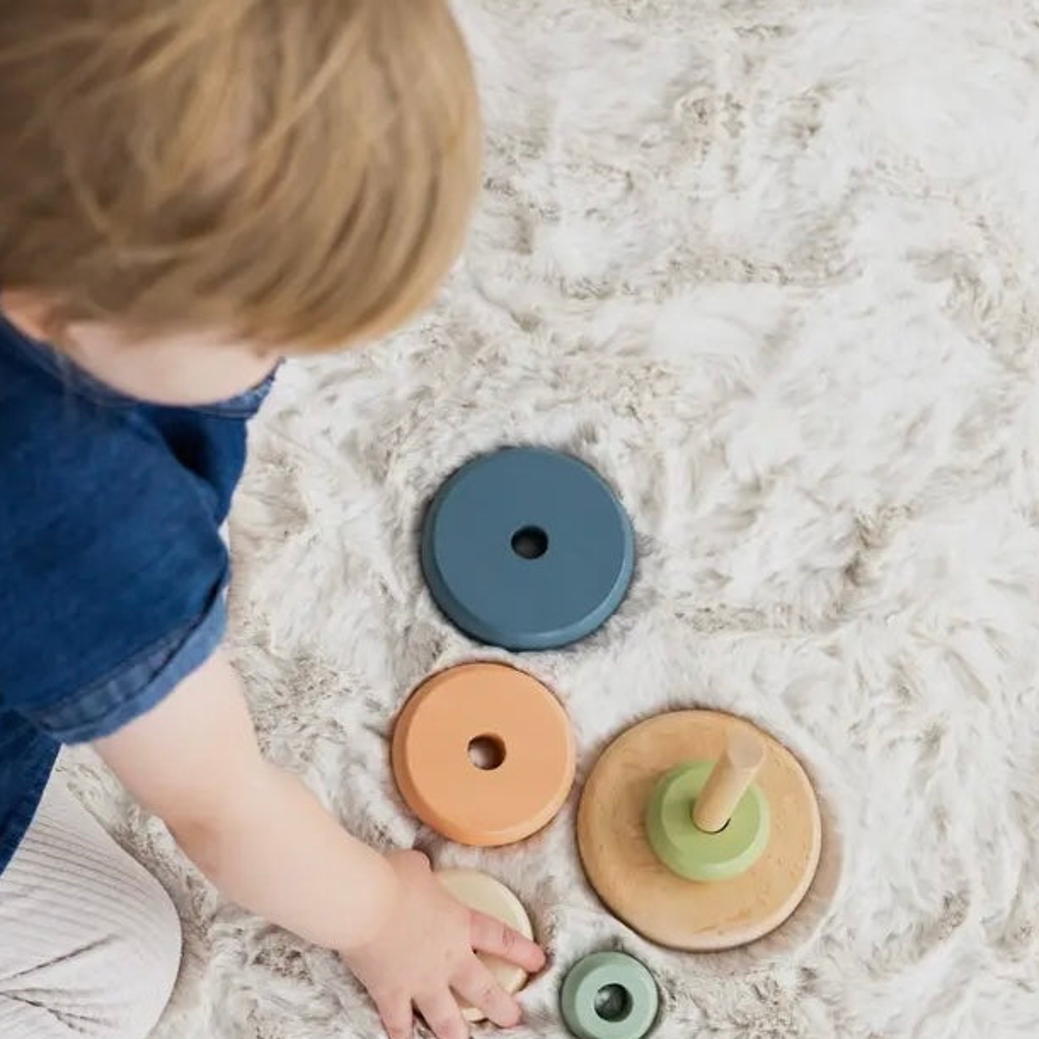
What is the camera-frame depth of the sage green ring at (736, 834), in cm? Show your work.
Edge pixels: (644, 821), (769, 821)
Real size across the line of sight ≈ 5.8 cm
Size in pixels = 769 − 644 = 125 px
Focal length ≈ 1680 px
Distance from the camera = focal length × real size ÷ size in pixels = 1680 × 5.8 ÷ 125 = 78.0 cm
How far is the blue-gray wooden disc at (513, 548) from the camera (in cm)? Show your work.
Edge pixels: (417, 548), (636, 548)
Real size across the line of sight ≈ 11.0 cm
Size in pixels = 636 − 417 = 219 px
Distance from the camera = focal length × real size ÷ size in pixels = 1680 × 11.0 ÷ 219 = 84.4 cm
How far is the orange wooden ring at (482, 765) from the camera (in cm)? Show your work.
Edge pixels: (388, 754), (576, 754)
Real size across the line of sight ≈ 9.1 cm
Size in pixels = 576 − 388 = 188 px
Distance from the camera = focal length × real size ÷ size in pixels = 1680 × 9.1 ÷ 188 = 81.3 cm
